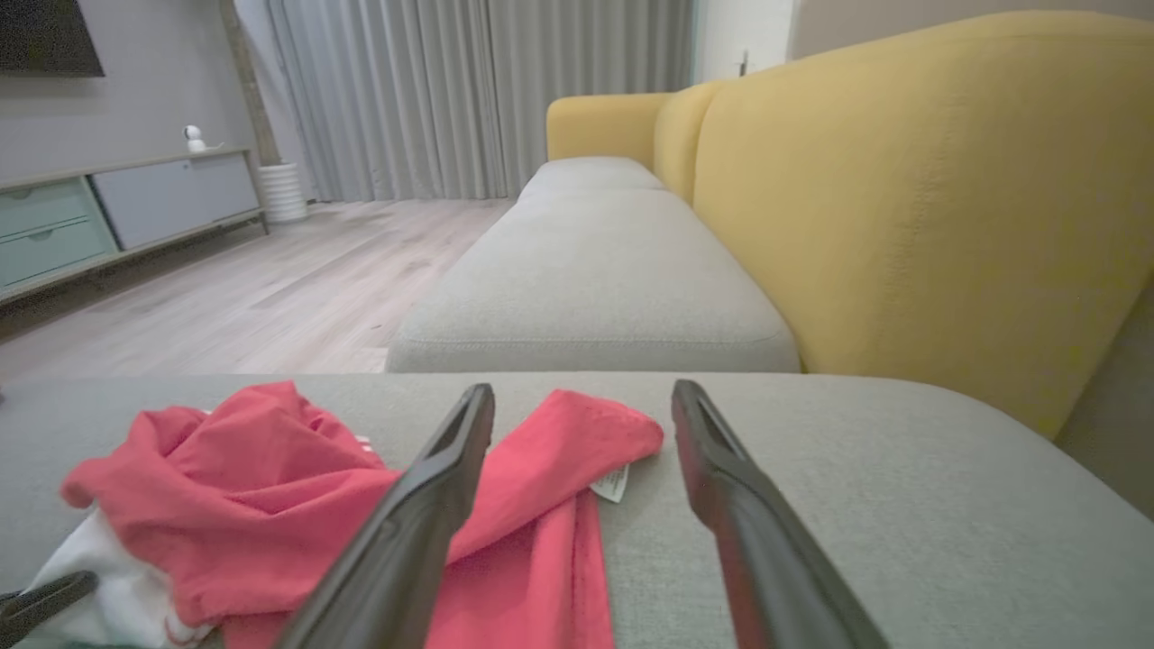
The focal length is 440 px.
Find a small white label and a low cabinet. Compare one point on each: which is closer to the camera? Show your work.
Small white label: at (612, 481), depth: about 26.8 cm
Low cabinet: at (135, 198), depth: about 182.5 cm
Comparison: 26.8 < 182.5
Closer: small white label
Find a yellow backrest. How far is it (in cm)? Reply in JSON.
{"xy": [902, 198], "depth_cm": 44.2}
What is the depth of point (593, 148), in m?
2.570
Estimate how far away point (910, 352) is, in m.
0.488
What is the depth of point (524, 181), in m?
3.455
